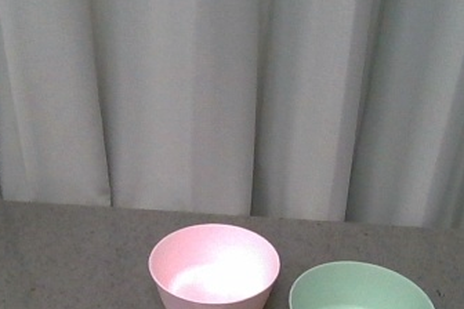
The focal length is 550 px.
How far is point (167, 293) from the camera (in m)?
0.47
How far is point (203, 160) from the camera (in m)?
0.62
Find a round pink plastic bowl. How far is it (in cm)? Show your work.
Pixel: (216, 271)
Edges: (152, 277), (276, 277)
Size in the image = 276 - 152 = 124 px
Real size ≈ 11.4 cm
Depth = focal length · real size / size in the image = 550 · 11.4 / 124 = 50.6 cm
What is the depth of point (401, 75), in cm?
58.6
